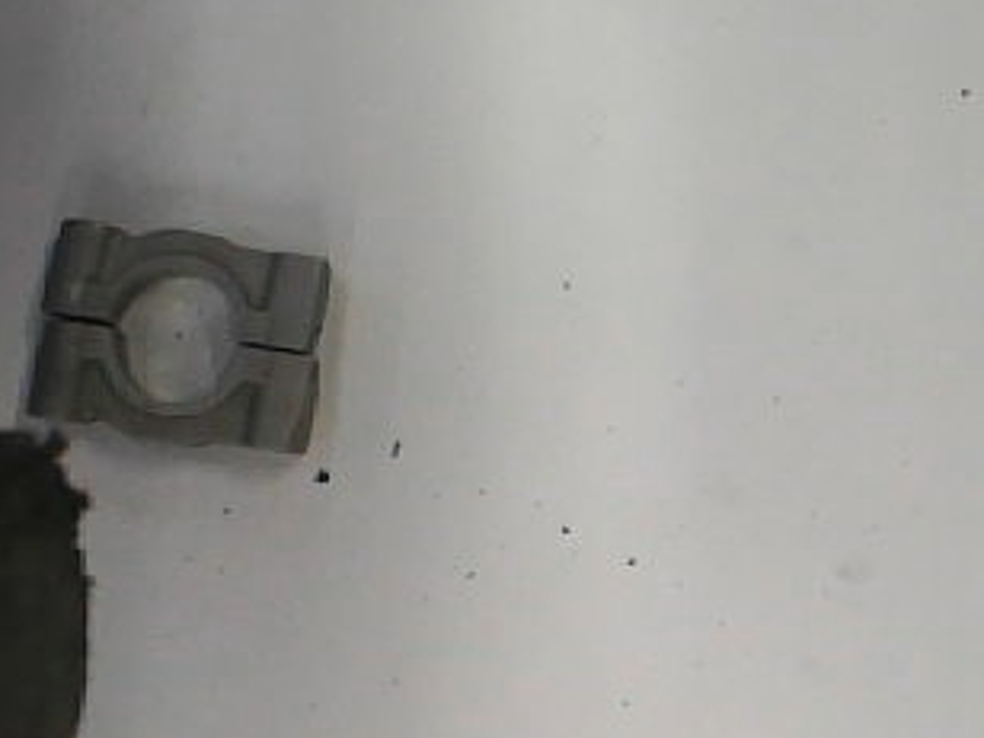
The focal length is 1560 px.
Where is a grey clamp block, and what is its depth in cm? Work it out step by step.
Pixel: (103, 266)
Endpoints: (44, 316), (310, 356)
Size in pixels = sqrt((310 - 44)**2 + (356 - 316)**2) = 269 px
Physical size ~ 5.1 cm
Distance = focal length * physical size / size in pixels = 1560 * 5.1 / 269 = 29.6 cm
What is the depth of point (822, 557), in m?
0.30
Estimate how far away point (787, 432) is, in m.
0.31
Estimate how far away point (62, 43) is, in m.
0.32
